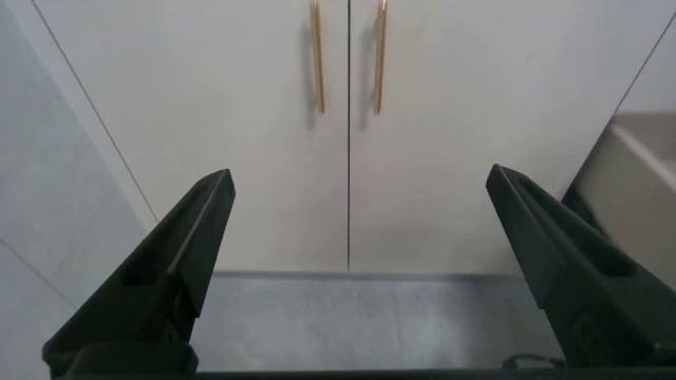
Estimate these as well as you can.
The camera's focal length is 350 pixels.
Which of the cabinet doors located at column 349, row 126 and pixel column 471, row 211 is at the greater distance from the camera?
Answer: pixel column 471, row 211
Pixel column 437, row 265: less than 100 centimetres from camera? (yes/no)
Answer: Yes
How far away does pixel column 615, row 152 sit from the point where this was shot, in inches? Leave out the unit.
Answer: 21.5
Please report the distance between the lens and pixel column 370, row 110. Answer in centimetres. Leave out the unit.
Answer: 54.2
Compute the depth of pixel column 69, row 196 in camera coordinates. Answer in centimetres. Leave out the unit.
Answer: 54.3
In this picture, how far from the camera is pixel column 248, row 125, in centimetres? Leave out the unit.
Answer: 56.3
